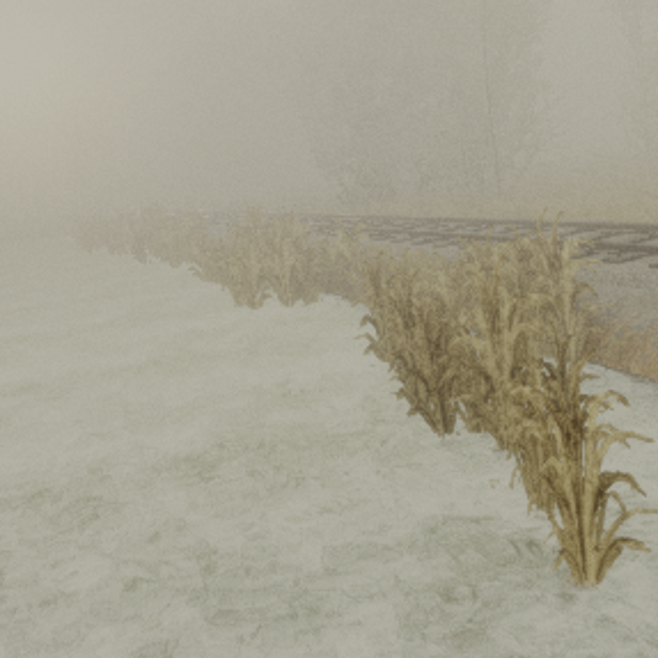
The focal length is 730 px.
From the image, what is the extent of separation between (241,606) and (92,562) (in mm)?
1808

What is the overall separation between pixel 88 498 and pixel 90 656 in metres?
2.99

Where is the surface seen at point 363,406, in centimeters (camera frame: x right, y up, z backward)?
(47, -102, -961)

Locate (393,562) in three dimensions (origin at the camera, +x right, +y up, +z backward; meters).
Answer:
(0.53, -1.89, -5.91)

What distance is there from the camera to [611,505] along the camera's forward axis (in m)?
6.17

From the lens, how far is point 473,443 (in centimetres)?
763

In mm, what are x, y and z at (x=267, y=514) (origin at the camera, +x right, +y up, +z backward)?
(-585, -1788, -7098)

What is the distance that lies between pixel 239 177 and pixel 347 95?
26540 mm

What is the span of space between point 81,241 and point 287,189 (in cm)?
2675

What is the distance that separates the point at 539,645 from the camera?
15.4 feet

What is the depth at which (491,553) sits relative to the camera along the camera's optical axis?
5806 mm

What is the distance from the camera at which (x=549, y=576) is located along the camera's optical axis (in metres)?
5.37

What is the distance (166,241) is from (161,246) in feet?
0.75

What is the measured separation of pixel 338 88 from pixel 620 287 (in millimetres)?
29290

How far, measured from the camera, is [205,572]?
246 inches

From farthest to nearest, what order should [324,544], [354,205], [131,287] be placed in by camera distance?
[354,205] → [131,287] → [324,544]

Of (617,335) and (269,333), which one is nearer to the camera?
(617,335)

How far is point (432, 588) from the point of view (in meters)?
5.49

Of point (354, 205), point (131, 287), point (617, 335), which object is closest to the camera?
point (617, 335)

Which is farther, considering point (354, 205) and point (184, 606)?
point (354, 205)

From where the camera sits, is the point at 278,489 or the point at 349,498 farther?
the point at 278,489

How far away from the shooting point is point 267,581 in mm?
5946

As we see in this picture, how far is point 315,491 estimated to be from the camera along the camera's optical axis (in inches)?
292
